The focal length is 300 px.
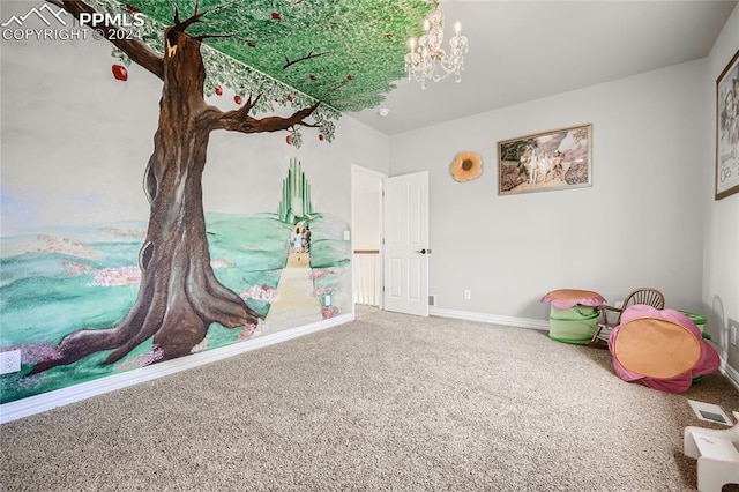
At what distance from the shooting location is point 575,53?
8.68ft

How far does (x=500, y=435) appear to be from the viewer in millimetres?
1475

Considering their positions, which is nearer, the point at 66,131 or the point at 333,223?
the point at 66,131

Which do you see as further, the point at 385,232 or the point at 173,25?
the point at 385,232

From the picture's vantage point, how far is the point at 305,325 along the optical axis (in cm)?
335

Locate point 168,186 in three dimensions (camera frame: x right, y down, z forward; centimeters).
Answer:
(-156, -46, 229)

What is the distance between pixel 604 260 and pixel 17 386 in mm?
4765

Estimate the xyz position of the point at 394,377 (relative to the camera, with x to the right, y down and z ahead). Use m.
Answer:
(0.18, 0.96, 2.17)

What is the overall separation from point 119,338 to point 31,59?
70.7 inches

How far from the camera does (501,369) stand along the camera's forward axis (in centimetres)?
232

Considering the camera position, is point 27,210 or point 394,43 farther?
point 394,43

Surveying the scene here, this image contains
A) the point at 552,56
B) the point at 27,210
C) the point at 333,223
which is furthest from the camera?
the point at 333,223

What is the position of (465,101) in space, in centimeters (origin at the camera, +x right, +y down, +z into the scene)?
(114, -171, 351)

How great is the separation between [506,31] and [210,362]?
11.9 feet

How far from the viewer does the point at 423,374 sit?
7.25 feet

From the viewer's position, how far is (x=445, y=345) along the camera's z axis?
2.88 meters

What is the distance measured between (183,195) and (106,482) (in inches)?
72.7

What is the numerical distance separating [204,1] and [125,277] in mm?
2017

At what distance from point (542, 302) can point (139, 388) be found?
3.69 metres

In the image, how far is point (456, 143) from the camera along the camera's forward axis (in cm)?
406

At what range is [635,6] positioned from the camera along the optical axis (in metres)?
2.10

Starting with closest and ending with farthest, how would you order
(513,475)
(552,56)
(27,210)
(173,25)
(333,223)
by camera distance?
(513,475), (27,210), (173,25), (552,56), (333,223)

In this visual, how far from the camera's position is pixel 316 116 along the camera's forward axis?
3.52 meters
